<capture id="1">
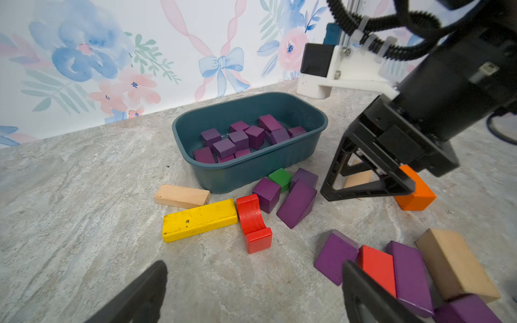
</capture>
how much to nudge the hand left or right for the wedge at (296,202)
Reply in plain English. Roughly 2.1 in right for the wedge at (296,202).
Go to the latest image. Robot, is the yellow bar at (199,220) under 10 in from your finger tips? Yes.
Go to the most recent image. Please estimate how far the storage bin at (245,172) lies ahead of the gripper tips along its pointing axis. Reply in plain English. Roughly 6.4 in ahead of the tips.
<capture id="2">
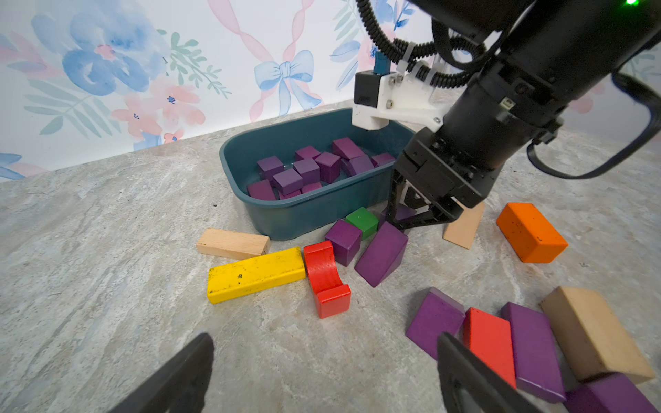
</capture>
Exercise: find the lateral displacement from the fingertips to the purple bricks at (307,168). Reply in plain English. From here, 1.0 in left.
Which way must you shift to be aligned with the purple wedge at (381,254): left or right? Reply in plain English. Right, as far as I can tell.
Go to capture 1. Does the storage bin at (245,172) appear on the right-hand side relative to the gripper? No.
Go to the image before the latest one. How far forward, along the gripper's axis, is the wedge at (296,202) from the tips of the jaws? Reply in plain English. I'd say 4.9 in.
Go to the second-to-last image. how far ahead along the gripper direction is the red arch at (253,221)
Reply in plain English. 4.3 in along the approach axis.
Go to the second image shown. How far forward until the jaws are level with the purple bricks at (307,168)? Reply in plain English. Approximately 9.5 in.
